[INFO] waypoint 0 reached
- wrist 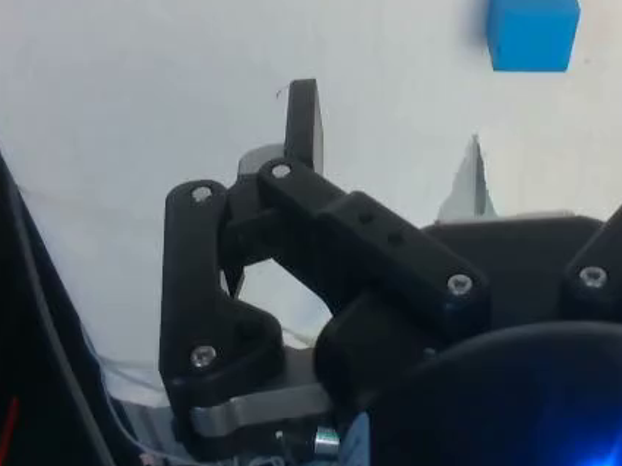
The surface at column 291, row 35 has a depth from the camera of six hundred twenty-nine millimetres.
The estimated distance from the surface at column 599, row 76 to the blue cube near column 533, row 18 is one hundred twenty-two millimetres.
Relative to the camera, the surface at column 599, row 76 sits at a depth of six hundred forty-three millimetres.
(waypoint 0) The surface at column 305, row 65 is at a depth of six hundred forty-six millimetres.
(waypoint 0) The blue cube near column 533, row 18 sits five hundred forty-seven millimetres from the camera.
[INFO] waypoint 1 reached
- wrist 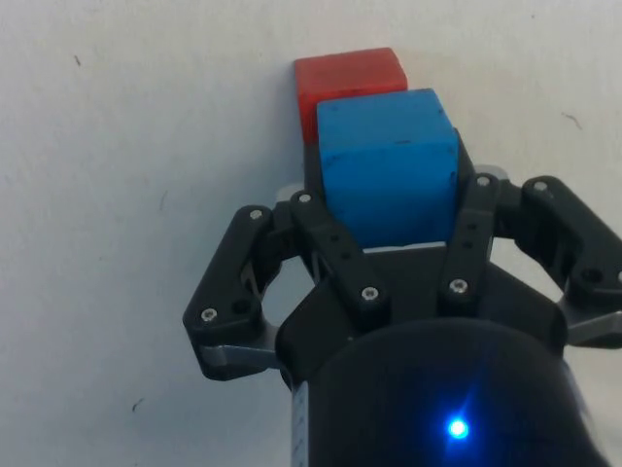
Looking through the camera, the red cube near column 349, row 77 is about two hundred sixty-one millimetres away.
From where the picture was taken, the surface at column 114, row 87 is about two hundred ninety-eight millimetres away.
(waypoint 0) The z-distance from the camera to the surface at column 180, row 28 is six hundred twenty-nine millimetres.
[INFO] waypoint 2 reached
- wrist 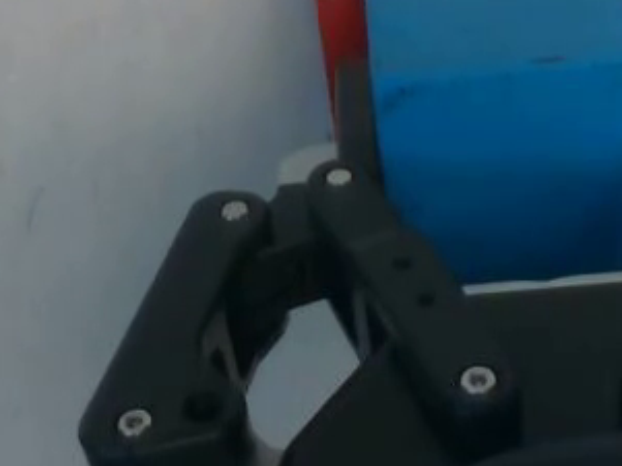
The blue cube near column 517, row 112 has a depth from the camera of one hundred ninety-two millimetres.
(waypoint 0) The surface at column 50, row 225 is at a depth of seven hundred eighty-five millimetres.
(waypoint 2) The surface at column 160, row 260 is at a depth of three hundred forty-nine millimetres.
